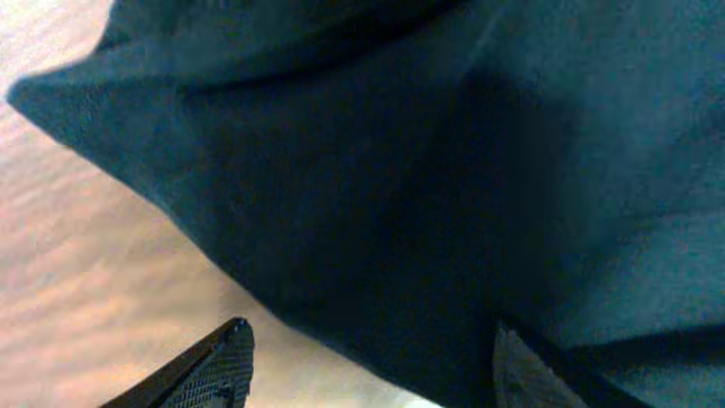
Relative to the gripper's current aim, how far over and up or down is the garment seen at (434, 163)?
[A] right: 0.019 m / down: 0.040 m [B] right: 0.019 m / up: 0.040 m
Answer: [B] right: 0.019 m / up: 0.040 m
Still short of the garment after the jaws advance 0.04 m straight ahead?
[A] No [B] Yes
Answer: [A] No
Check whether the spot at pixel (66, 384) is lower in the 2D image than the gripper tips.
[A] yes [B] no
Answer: [A] yes
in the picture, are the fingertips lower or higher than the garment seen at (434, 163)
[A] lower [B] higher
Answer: [A] lower
